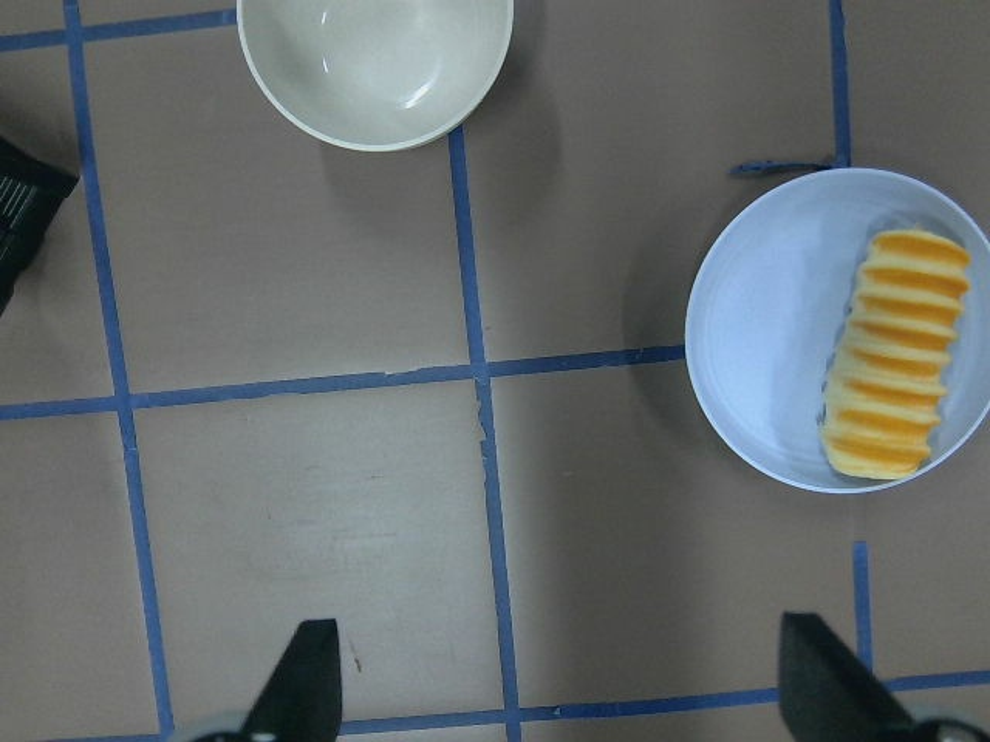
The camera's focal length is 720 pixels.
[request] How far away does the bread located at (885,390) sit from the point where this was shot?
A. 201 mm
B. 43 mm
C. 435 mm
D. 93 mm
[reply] C
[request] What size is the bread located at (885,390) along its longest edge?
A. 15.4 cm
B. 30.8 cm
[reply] A
